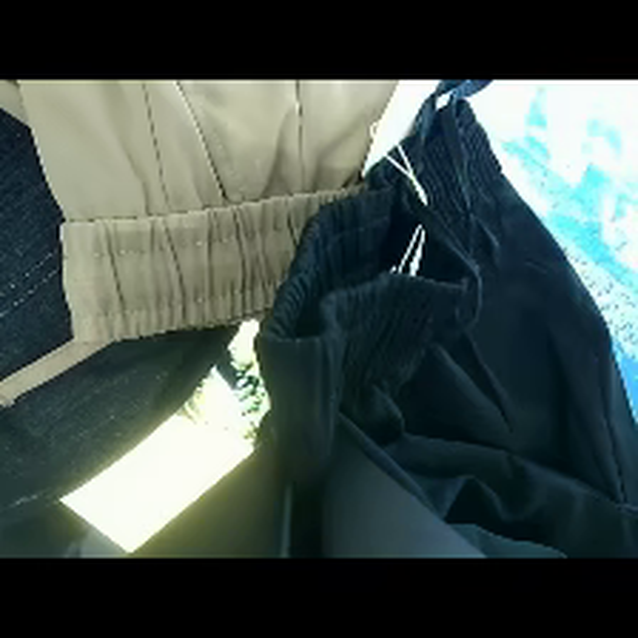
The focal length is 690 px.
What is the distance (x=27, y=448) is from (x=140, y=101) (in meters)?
0.168

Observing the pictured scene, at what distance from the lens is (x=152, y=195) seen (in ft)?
0.977

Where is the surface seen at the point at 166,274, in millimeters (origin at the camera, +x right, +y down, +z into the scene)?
(-58, -25, 306)

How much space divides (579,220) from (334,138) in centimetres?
24.6

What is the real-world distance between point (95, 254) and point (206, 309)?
56 millimetres

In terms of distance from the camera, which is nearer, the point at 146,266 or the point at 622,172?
the point at 146,266

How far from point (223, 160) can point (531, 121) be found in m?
0.275

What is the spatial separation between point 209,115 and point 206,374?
0.132 meters

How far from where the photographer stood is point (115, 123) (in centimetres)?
28.8

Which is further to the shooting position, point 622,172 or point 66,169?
point 622,172

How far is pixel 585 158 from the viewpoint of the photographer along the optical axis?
49.1 cm

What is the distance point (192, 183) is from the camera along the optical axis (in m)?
0.300

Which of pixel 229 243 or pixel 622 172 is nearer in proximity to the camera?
pixel 229 243

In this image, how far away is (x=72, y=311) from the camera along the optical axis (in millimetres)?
301

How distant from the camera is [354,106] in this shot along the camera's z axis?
0.316m

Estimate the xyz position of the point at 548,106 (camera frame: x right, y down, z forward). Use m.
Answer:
(0.179, -0.160, 0.487)

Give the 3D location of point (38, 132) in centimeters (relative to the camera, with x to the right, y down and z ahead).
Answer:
(-10.7, -8.2, 28.3)

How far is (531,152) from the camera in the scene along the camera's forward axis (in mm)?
474

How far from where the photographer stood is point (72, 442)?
331 mm

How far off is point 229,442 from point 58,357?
0.098m

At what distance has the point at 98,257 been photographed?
29.5cm
